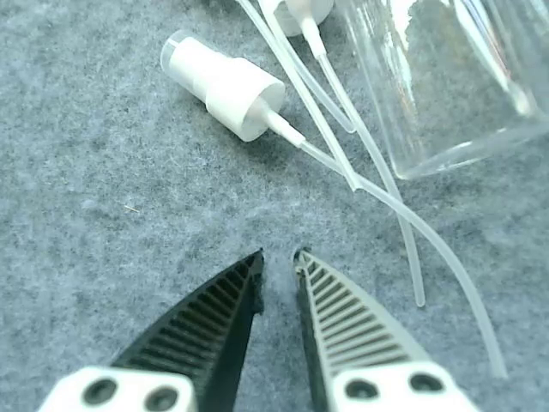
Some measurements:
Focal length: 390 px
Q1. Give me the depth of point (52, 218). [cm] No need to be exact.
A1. ~16 cm.

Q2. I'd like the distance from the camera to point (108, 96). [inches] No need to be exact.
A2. ~6 in.

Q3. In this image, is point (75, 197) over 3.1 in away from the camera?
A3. Yes.

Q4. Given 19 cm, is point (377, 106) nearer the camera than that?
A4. Yes.

